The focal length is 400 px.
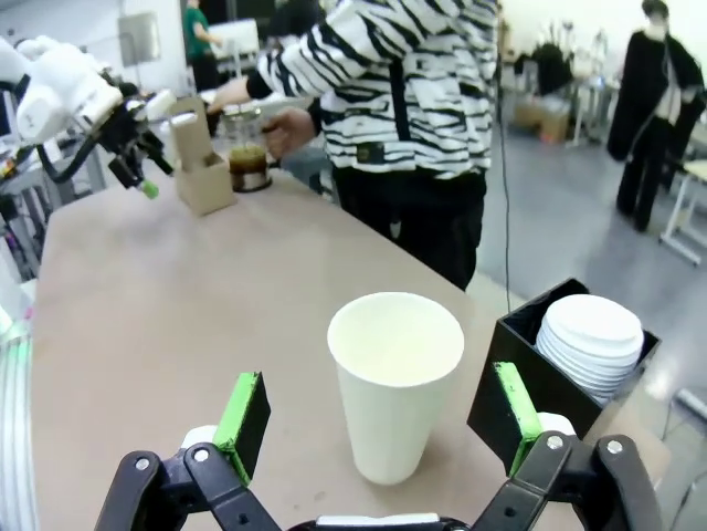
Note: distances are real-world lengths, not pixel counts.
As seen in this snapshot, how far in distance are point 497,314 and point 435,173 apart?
0.941 feet

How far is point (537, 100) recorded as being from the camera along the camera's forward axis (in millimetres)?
4035

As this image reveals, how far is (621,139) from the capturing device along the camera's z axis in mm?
2407

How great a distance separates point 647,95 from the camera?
6.767 ft

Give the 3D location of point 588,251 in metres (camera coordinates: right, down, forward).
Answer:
(1.466, -0.141, 2.226)

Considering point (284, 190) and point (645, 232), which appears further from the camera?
point (645, 232)

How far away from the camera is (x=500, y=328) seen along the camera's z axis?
11.55 inches

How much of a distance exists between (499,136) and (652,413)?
3.624 meters

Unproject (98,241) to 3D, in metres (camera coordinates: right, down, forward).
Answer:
(-0.522, -0.067, 0.709)

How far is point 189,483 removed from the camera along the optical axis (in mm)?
90

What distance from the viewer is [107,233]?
0.733 meters

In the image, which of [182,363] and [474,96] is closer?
[182,363]

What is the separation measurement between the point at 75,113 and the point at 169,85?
6131 millimetres

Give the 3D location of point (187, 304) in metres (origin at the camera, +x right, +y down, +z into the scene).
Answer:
(-0.238, 0.044, 0.542)

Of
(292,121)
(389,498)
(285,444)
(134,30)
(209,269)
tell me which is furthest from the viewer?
(134,30)

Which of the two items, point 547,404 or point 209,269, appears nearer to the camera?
point 547,404

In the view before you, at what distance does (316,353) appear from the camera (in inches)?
18.26

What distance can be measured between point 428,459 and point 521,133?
4.778 meters

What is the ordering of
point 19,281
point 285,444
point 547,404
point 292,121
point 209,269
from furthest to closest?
point 19,281 → point 292,121 → point 209,269 → point 285,444 → point 547,404

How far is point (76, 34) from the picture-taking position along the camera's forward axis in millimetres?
4091

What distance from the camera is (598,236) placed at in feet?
7.826

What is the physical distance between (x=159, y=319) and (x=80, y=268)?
10.93 inches

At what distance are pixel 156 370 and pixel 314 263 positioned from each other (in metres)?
0.282
